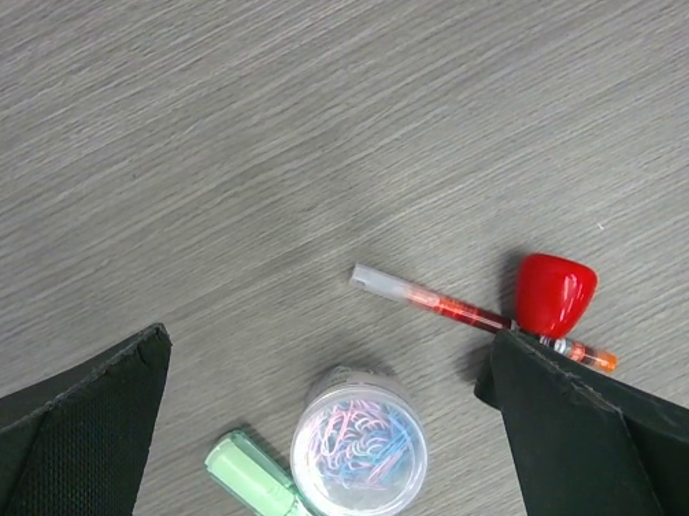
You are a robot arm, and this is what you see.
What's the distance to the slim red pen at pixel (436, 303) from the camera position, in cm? Around 26.1 cm.
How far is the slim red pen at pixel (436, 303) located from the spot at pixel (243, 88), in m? About 0.142 m, straight-line.
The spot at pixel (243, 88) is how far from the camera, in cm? Depth: 26.7 cm.
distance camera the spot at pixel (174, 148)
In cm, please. It's roughly 27.0 cm from the lens.
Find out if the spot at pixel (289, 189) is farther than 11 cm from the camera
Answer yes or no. yes
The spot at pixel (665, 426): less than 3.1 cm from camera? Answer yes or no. no
